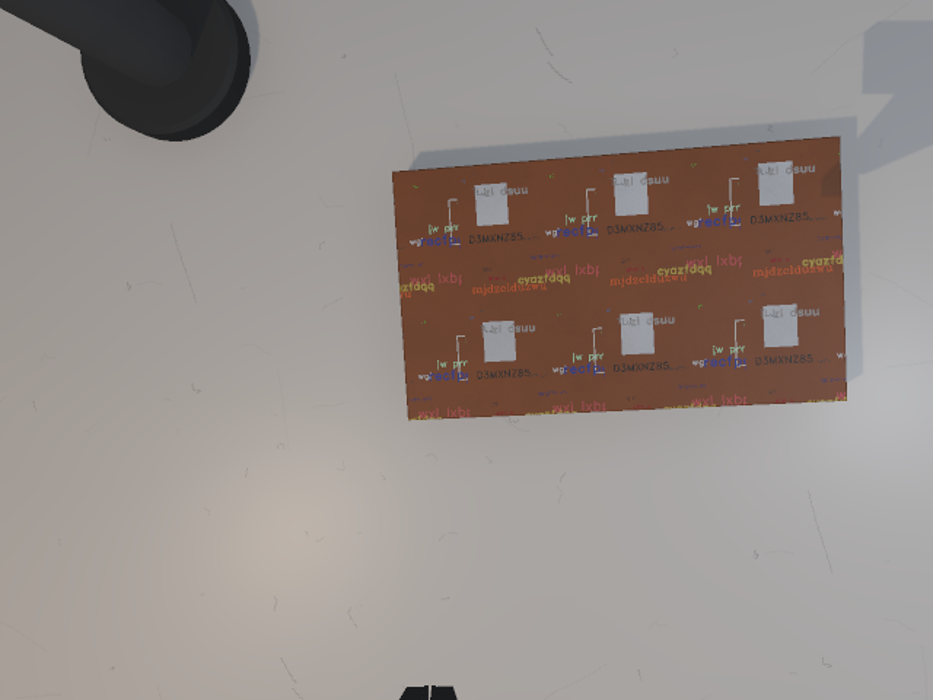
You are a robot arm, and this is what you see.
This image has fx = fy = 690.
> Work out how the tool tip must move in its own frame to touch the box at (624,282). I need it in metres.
right by 0.085, then up by 0.084, then forward by 0.224
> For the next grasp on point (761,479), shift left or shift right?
right
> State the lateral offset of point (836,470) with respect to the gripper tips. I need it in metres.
right by 0.205
